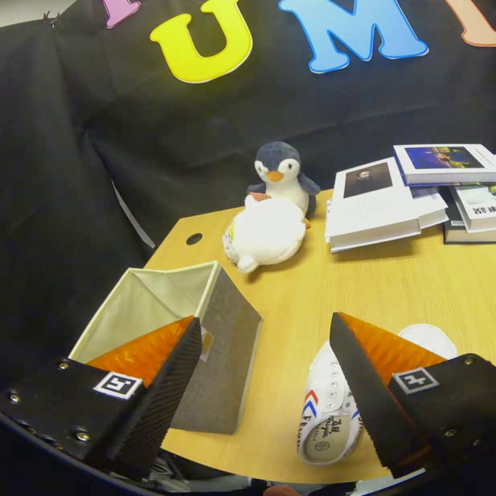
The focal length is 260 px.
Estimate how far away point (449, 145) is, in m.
0.513
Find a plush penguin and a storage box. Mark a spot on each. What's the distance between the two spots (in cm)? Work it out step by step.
Plush penguin: at (287, 185), depth ≈ 58.6 cm
Storage box: at (155, 296), depth ≈ 43.9 cm
Gap in the image plane ≈ 35.5 cm
Depth gap = 58.6 - 43.9 = 14.7 cm
Total distance = sqrt(gap in the image plane^2 + depth gap^2) = sqrt(35.5^2 + 14.7^2) = 38.4 cm
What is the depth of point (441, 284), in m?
0.339
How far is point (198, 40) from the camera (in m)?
0.602
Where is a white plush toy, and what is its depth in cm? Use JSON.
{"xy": [262, 237], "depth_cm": 50.2}
